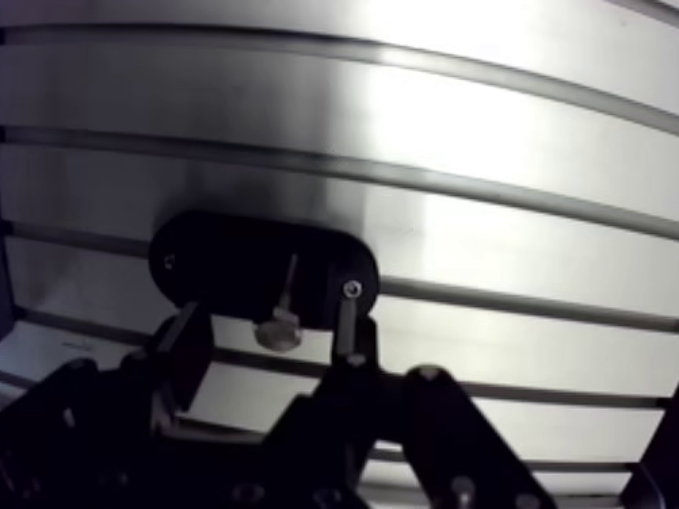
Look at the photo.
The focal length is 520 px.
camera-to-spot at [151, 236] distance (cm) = 23.0
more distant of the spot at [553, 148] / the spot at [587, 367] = spot at [587, 367]
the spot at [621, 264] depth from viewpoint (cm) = 22.1
